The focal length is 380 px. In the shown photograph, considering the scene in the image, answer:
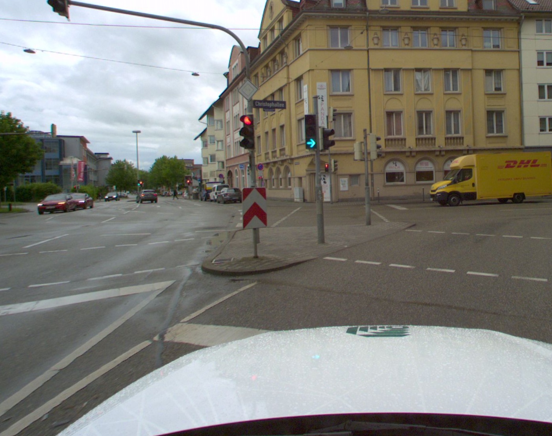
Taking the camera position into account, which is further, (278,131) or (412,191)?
(278,131)

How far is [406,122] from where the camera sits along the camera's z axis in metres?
26.5

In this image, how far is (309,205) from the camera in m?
26.5

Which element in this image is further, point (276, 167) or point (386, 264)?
point (276, 167)

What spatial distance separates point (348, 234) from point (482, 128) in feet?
71.5

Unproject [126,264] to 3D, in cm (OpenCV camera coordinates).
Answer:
(-281, 86, 872)

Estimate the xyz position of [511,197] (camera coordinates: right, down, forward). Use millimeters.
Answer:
(12838, -993, 18569)

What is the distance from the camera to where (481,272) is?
5.72 m

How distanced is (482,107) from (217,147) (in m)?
43.4

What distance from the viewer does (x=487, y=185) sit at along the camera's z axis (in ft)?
61.4

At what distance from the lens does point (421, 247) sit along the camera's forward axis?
8132 millimetres

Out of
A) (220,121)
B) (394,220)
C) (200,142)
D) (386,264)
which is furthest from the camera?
(200,142)

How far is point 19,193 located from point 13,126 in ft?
106

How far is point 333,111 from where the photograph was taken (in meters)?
22.2

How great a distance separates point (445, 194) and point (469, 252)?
13.1 meters

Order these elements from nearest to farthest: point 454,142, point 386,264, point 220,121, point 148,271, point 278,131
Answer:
point 386,264 < point 148,271 < point 454,142 < point 278,131 < point 220,121

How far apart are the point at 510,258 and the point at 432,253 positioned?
1544 millimetres

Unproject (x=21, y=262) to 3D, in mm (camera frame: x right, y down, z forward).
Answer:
(-5101, 845, 9774)

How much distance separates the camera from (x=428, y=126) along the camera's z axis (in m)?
26.8

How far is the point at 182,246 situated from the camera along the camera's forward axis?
10623mm

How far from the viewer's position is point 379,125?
2681cm

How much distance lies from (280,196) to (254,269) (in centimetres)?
2914

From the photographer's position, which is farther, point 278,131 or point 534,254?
point 278,131
